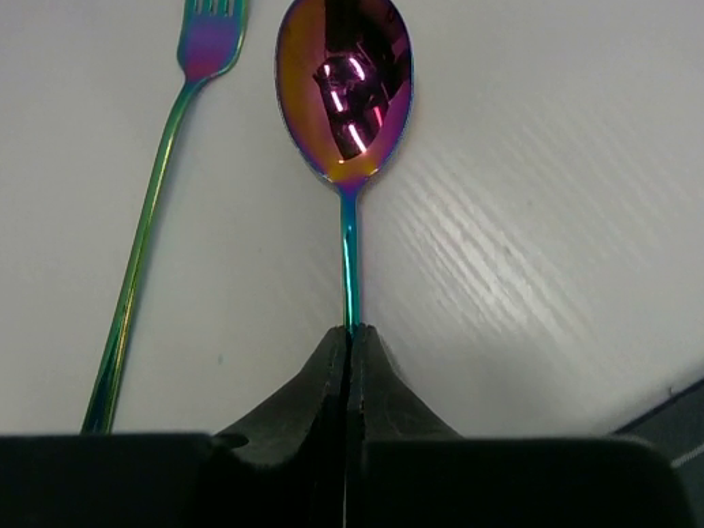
how far apart the point at 621,113 and the point at 87,95
Give it in centimeters. Leave out the unit. 17.1
Would you say the iridescent spoon at 343,68 lies more than 40 centimeters from where the camera is? no
Given the iridescent fork at 213,44 and the point at 591,362, return the one closer to the camera. point at 591,362
